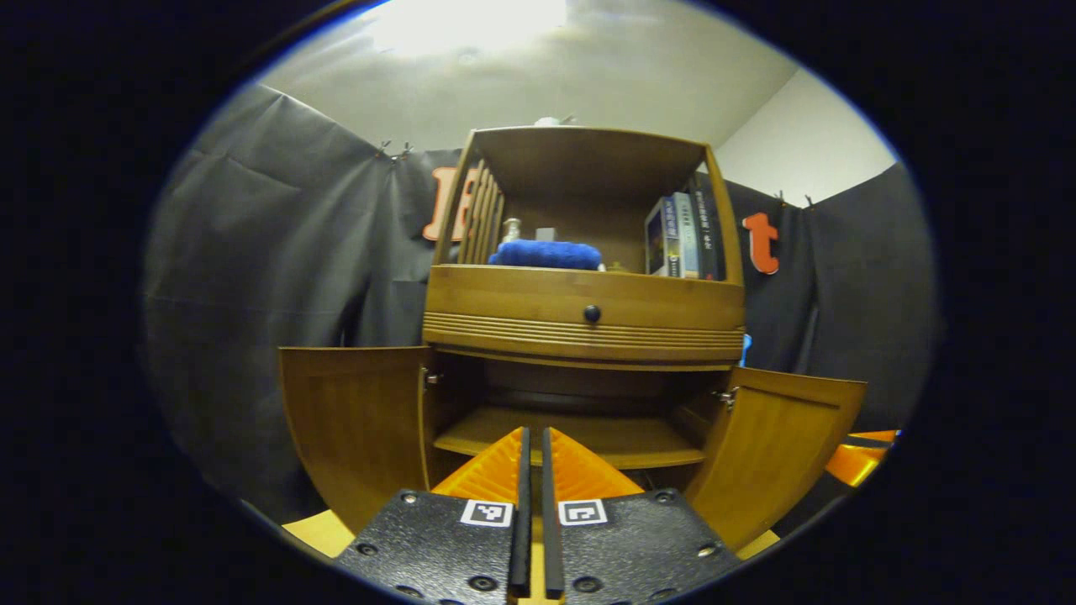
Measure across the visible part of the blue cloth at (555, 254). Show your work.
True span ≈ 17.8 cm
Opposite edges: (496, 251), (601, 257)
Apparent span = sqrt((601 - 496)^2 + (257 - 251)^2) = 105 px
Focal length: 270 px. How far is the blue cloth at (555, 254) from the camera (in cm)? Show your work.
Depth = focal length * true span / apparent span = 270 * 17.8 / 105 = 45.8 cm
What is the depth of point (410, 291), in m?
0.799
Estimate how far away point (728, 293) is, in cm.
35.9
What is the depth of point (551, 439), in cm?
12.1
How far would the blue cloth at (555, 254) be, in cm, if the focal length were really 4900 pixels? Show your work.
Depth = focal length * true span / apparent span = 4900 * 17.8 / 105 = 830.7 cm
